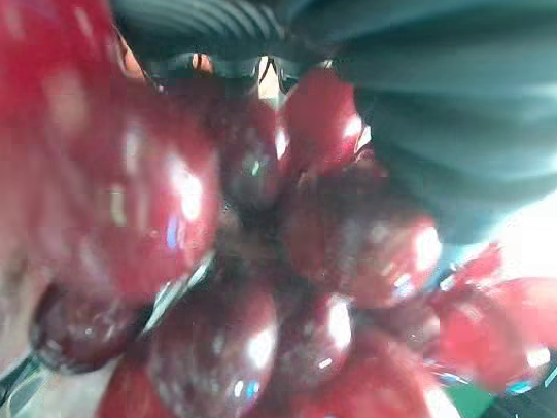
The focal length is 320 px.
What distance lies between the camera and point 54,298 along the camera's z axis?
6.7cm

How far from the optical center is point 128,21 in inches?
2.70

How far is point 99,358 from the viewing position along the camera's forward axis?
68 mm

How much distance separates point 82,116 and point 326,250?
53 mm

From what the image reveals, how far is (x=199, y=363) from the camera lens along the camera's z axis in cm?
6.0

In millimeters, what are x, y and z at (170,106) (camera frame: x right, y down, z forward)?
(-21, -19, 62)

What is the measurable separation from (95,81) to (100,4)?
0.016 meters

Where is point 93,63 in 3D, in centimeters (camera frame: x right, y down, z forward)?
(-3.6, -2.8, 6.3)

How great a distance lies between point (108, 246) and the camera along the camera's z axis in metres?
0.058

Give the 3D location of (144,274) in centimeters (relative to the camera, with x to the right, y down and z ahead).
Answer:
(-2.6, 1.3, 6.0)

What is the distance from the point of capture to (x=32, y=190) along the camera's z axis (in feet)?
0.193

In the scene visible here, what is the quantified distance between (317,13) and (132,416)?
8.3cm

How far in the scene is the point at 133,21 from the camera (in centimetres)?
6.9

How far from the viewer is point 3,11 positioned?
56 millimetres

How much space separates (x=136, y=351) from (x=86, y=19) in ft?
0.222

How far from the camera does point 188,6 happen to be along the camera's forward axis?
0.065 m

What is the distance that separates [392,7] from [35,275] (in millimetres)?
82

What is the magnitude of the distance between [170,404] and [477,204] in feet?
0.231
